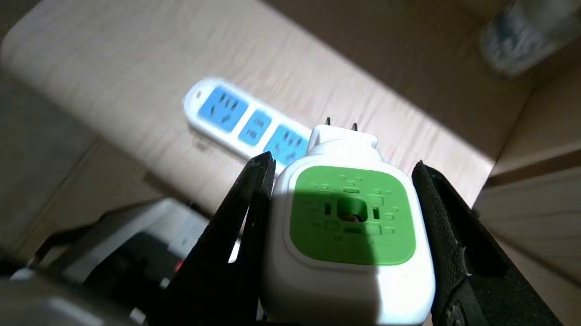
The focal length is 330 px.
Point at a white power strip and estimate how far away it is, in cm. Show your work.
Pixel: (237, 121)
Edge pixels: (230, 150), (259, 100)
Size in the image = √((259 - 230)² + (150 - 100)²) = 58 px
Real size ≈ 5.2 cm
Distance from the camera = focal length × real size / size in the image = 330 × 5.2 / 58 = 29.6 cm
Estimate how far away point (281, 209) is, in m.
0.085
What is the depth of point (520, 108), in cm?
36.9
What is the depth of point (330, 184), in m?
0.089
